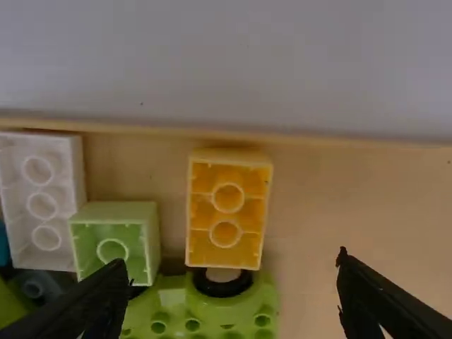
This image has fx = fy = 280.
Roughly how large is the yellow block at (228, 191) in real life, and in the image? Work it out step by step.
Real size ≈ 5.1 cm
Edge pixels: (225, 267), (231, 149)
Size in the image = √((231 - 225)² + (267 - 149)²) = 118 px
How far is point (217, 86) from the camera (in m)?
0.12
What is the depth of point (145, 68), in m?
0.12
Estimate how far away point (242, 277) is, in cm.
12.8
